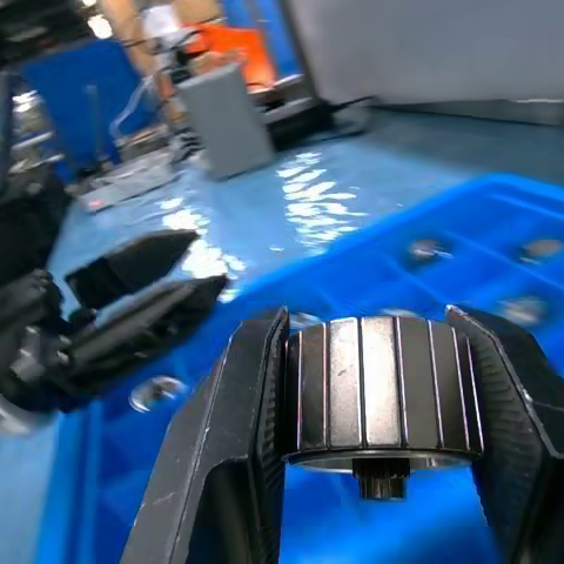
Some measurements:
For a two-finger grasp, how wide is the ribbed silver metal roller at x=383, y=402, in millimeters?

It measures about 32 millimeters.

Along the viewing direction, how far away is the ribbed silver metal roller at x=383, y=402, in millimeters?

Roughly 73 millimeters from the viewpoint.

